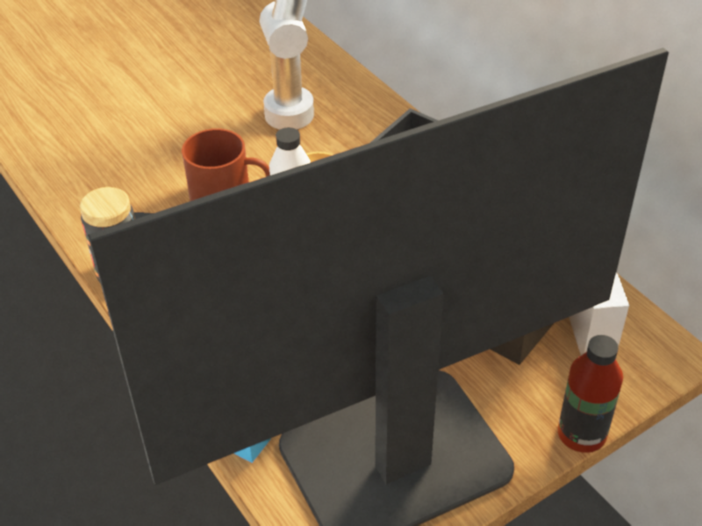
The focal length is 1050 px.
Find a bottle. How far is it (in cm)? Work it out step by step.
Location: (590, 396)
Opposite edges: (566, 387), (617, 399)
Size in pixels = sqrt((617 - 566)**2 + (399 - 387)**2) = 52 px
True size ~ 5.3 cm
Distance from the camera = focal length * true size / size in pixels = 1050 * 5.3 / 52 = 107.0 cm
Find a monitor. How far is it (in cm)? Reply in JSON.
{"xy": [366, 287], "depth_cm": 92.8}
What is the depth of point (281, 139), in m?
1.290
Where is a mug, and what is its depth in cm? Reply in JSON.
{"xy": [216, 154], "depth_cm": 145.1}
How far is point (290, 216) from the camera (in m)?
0.826
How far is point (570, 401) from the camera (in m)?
1.110
